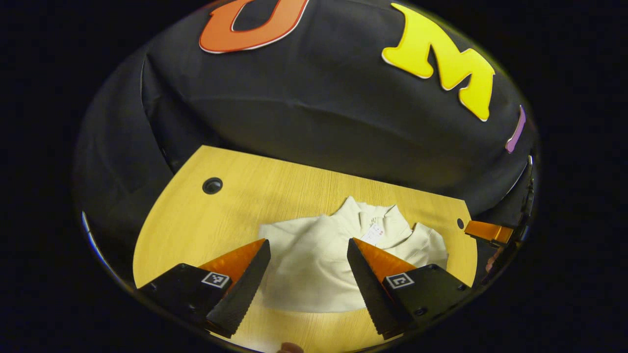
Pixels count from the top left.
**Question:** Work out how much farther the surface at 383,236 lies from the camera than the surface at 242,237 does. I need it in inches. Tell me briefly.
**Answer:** 2.1 inches.

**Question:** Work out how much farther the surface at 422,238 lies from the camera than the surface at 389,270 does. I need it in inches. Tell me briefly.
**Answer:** 9.7 inches.

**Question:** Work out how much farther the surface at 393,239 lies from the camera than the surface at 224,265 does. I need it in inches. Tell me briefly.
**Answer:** 9.9 inches.

